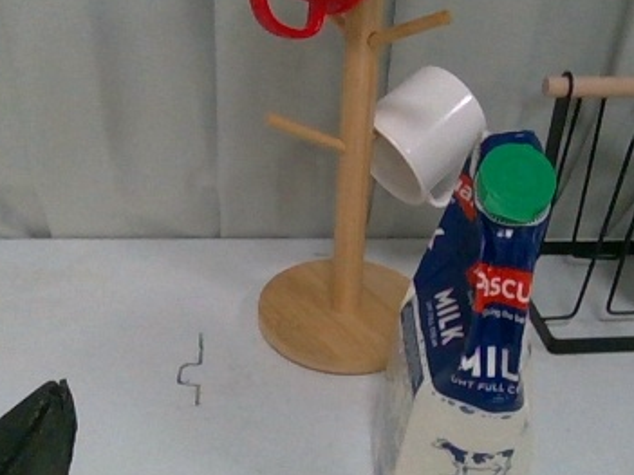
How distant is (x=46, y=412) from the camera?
8.9cm

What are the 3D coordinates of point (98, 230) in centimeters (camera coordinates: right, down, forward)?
(-18.5, -0.6, 60.5)

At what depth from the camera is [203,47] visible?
1.663 ft

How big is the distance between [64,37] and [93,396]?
0.241 m

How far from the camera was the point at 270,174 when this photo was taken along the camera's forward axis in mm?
569

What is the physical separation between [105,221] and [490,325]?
1.299 feet

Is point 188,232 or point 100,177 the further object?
point 188,232

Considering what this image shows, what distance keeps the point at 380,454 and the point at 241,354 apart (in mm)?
127

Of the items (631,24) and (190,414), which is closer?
(190,414)

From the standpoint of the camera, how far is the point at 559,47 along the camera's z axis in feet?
1.751

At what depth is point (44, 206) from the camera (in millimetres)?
583

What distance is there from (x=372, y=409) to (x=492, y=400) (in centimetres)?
16.6

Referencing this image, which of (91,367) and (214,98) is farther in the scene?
(214,98)

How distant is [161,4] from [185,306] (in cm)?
21.7

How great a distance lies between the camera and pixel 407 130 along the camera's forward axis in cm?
45.1

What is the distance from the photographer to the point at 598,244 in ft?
1.912

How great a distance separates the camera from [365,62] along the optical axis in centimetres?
42.0

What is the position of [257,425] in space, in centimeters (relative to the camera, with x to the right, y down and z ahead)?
(-3.7, 11.5, 43.9)

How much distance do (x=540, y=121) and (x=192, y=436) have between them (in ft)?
1.151

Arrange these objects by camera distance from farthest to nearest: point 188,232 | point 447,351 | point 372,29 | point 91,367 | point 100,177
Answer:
point 188,232, point 100,177, point 91,367, point 372,29, point 447,351

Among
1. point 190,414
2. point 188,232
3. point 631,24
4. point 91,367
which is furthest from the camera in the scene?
point 188,232

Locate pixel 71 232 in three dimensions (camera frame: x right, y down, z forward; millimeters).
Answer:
(-209, -5, 606)

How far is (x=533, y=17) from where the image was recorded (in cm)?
50.7
